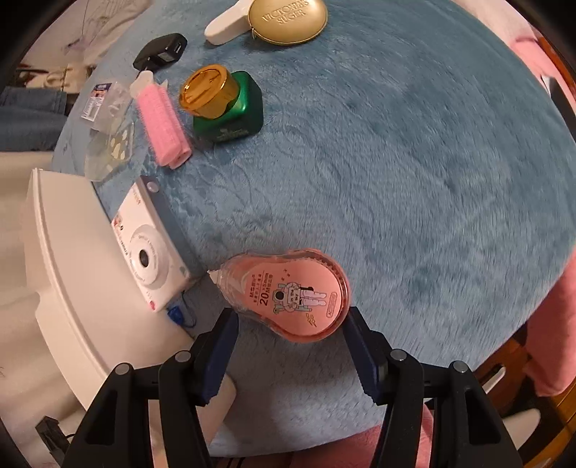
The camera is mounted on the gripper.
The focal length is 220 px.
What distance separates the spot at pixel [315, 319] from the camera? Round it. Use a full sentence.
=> Relative to the camera, the spot at pixel [315, 319] sits at a depth of 10 centimetres.
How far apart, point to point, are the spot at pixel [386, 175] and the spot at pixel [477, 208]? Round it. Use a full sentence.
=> The distance separating the spot at pixel [386, 175] and the spot at pixel [477, 208] is roughly 5 centimetres.
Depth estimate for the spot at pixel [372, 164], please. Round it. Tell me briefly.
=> The depth of the spot at pixel [372, 164] is 10 centimetres.
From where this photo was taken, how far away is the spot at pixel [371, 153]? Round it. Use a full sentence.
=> The spot at pixel [371, 153] is at a depth of 10 centimetres.
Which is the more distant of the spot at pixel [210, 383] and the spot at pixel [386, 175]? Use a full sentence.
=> Ranking the spot at pixel [210, 383] and the spot at pixel [386, 175] by depth, the farther comes out as the spot at pixel [386, 175].
